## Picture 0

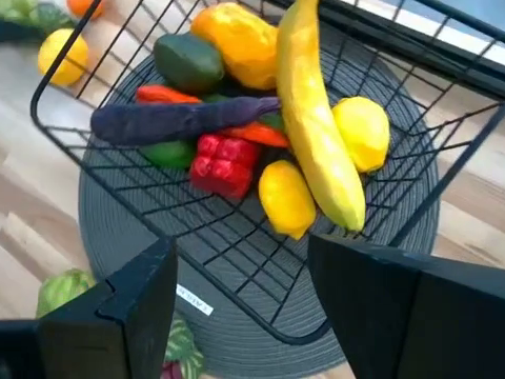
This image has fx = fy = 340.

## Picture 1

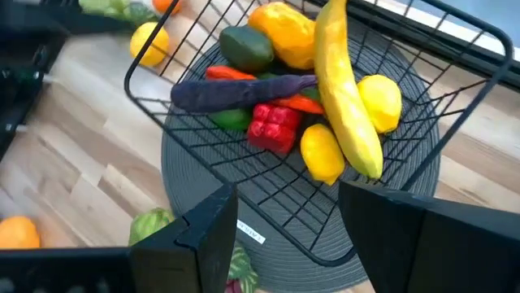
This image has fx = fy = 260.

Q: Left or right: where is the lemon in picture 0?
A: right
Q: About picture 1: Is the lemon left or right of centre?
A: right
